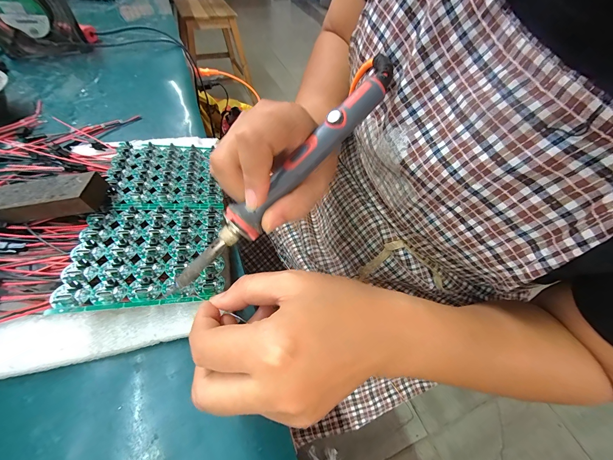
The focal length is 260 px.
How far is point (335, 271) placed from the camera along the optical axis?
1.024 feet

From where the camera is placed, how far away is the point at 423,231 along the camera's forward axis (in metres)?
0.214

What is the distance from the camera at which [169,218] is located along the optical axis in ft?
0.786

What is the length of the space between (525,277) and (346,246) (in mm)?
170

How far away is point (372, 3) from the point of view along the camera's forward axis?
19.2 cm

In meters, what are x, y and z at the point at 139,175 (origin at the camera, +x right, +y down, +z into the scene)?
(-0.168, -0.055, 0.266)

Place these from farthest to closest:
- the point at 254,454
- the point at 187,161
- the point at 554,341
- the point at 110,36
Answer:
the point at 110,36, the point at 187,161, the point at 554,341, the point at 254,454

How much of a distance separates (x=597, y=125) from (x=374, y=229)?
18.2 cm

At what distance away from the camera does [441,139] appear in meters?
0.171

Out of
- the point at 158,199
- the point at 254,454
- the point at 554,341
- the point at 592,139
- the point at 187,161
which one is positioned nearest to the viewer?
the point at 592,139

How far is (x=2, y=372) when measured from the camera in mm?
172

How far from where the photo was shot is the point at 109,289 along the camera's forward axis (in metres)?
0.186

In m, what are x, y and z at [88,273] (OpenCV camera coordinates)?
(-0.157, 0.032, 0.191)

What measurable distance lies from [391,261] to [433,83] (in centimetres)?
16.5

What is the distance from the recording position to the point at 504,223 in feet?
0.519

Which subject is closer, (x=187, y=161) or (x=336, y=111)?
(x=336, y=111)

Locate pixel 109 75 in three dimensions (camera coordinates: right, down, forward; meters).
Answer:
(-0.330, -0.259, 0.444)

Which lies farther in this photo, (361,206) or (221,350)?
(361,206)

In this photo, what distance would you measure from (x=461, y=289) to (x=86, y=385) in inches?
13.06

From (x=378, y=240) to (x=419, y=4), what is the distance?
19.2cm

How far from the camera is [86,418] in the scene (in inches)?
6.65

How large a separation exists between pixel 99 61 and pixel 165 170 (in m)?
0.378
